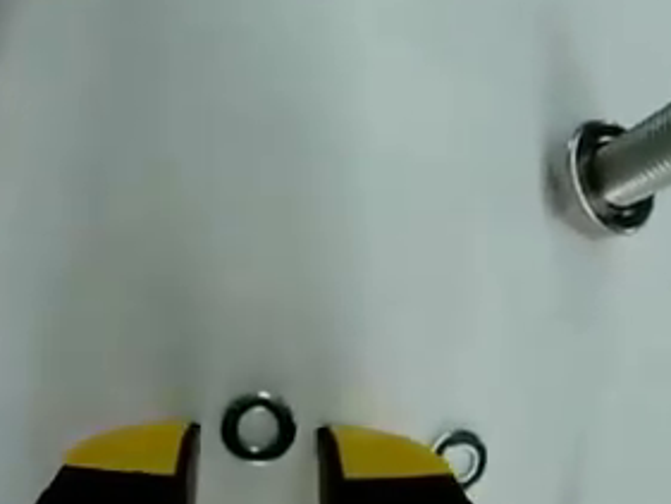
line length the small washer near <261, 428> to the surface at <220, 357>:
2.2 centimetres
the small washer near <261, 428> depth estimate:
12.6 centimetres
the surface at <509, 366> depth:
14.0 centimetres
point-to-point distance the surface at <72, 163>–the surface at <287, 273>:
6.9 centimetres
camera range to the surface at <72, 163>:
12.9 centimetres
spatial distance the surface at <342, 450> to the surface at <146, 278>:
6.9 centimetres
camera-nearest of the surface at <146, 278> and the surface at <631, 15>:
the surface at <146, 278>
